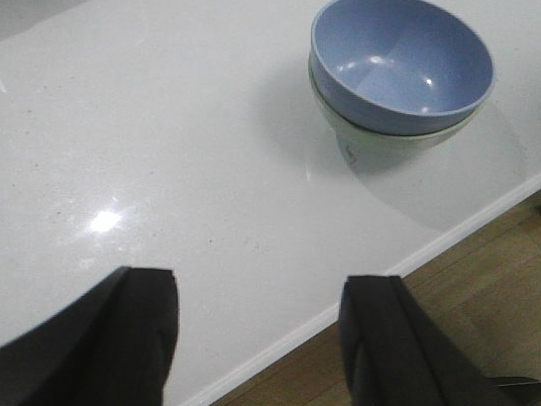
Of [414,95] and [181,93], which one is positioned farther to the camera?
[181,93]

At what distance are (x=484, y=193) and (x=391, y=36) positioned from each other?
0.472 ft

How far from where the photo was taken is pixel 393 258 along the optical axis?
0.361m

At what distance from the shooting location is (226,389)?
0.324 m

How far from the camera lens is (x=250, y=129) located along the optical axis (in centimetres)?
41.8

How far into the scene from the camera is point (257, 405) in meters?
0.967

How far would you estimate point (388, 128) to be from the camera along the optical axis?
0.332m

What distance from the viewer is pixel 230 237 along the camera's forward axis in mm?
374

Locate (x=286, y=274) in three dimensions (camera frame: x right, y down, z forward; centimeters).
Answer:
(1.1, 5.1, 35.9)

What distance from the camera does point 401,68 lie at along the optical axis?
0.413 metres

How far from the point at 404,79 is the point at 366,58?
0.035 m

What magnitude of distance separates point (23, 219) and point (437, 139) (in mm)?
315

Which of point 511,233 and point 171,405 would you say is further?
point 511,233

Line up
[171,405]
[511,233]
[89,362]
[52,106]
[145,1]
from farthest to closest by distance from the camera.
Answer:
[511,233]
[145,1]
[52,106]
[171,405]
[89,362]

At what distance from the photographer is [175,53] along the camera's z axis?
1.510 feet

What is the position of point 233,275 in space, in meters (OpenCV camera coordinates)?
(-0.027, 0.052, 0.360)

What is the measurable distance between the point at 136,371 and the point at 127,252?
11.77 inches

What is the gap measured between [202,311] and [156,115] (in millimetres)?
178

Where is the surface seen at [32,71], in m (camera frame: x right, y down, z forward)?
(-0.219, -0.121, 0.457)

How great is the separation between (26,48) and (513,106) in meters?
0.441

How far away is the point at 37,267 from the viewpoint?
14.56 inches

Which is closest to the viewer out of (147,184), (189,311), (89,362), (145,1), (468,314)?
(89,362)

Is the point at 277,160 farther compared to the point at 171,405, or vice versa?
the point at 277,160
